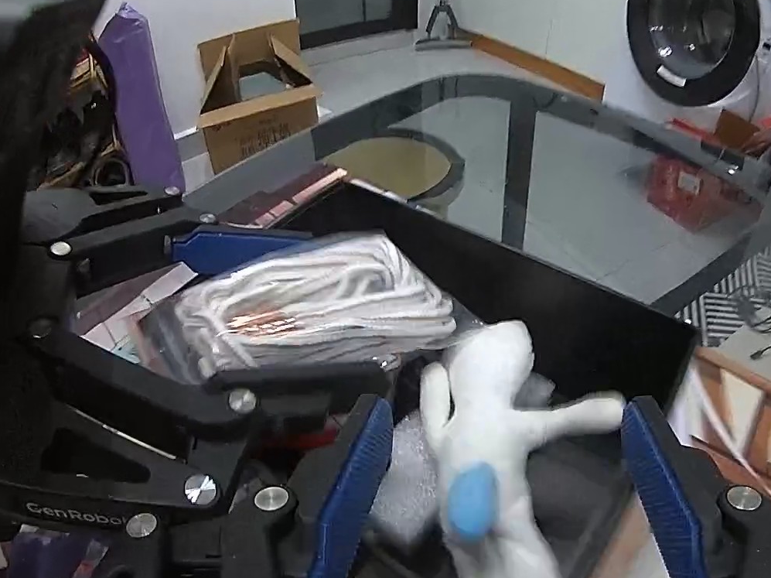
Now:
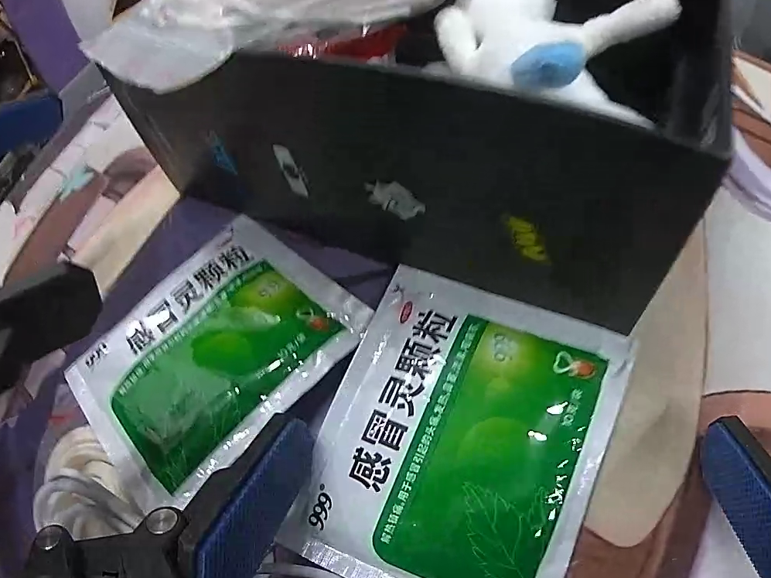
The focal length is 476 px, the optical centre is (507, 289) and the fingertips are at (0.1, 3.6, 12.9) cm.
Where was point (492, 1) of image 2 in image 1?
[471, 366]
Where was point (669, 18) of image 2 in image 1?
[613, 425]
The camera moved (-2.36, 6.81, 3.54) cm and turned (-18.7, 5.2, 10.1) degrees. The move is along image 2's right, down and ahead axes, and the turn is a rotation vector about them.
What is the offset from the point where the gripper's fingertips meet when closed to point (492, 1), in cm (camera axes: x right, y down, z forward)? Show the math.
Same point in image 1: (471, 366)
Lens distortion: too large to triangulate
Depth: about 13.3 cm
Right of the camera: about -0.5 cm
Down from the camera: about -9.3 cm
Offset = (right, down, depth) - fingertips = (-0.5, -9.3, 13.3) - (0.1, 3.6, 12.9) = (-0.6, -12.9, 0.4) cm
If I closed now, would that point be between the fingertips? no
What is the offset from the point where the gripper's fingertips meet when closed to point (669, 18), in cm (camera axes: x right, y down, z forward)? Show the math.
Same point in image 1: (613, 425)
Lens distortion: too large to triangulate
Depth: about 11.5 cm
Right of the camera: about 4.7 cm
Down from the camera: about -7.8 cm
Offset = (right, down, depth) - fingertips = (4.7, -7.8, 11.5) - (0.1, 3.6, 12.9) = (4.6, -11.4, -1.4) cm
If I closed now, would that point be between the fingertips? no
